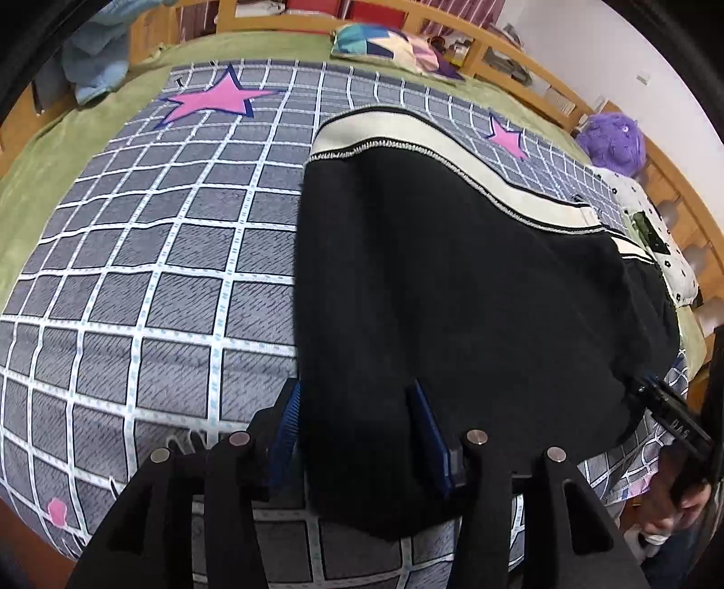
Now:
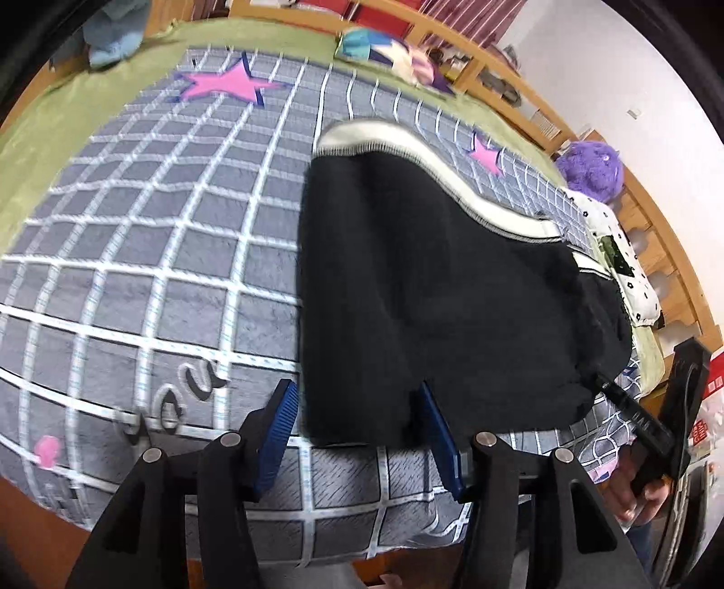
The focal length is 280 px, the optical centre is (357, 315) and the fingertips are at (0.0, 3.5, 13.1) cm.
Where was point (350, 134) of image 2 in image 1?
[348, 131]
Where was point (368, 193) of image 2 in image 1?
[372, 196]
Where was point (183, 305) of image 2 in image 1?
[163, 368]
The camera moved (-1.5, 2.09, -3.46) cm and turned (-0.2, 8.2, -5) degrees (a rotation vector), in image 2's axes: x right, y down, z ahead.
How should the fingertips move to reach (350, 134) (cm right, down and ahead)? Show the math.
Match in image 1: (348, 131)
Lens distortion: large, but it has little effect on this depth
Corrected for the turn = (348, 131) rotated by (0.2, -8.2, 5) degrees = (324, 126)
Disparity in x = 324 − 350 = -26 px
Pixels from centre = 324 − 357 = -33 px
Depth = (focal length × move right − pixels from centre × move ahead) / disparity = (280 × (-1.5) − (-33) × (-3.46)) / (-26) = (-420 − 114.18) / (-26) = -534.18 / (-26) = 20.5 cm
Right of the camera ≈ -0.6 cm
Down from the camera ≈ -15.6 cm
Offset = (right, down, depth) − fingertips = (-0.6, -15.6, 20.5) − (0.0, 3.5, 13.1) = (-0.6, -19.1, 7.4) cm
Between the fingers? no
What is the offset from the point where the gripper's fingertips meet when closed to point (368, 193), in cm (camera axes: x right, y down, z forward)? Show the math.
Match in image 1: (372, 196)
Lens distortion: small
Corrected for the turn = (372, 196) rotated by (0.2, -8.2, 5) degrees = (342, 195)
Disparity in x = 342 − 368 = -26 px
Pixels from centre = 342 − 357 = -15 px
Depth = (focal length × move right − pixels from centre × move ahead) / disparity = (280 × (-1.5) − (-15) × (-3.46)) / (-26) = (-420 − 51.9) / (-26) = -471.9 / (-26) = 18.1 cm
Right of the camera ≈ 0.8 cm
Down from the camera ≈ -8.5 cm
Offset = (right, down, depth) − fingertips = (0.8, -8.5, 18.1) − (0.0, 3.5, 13.1) = (0.8, -12.0, 5.0) cm
Between the fingers? no
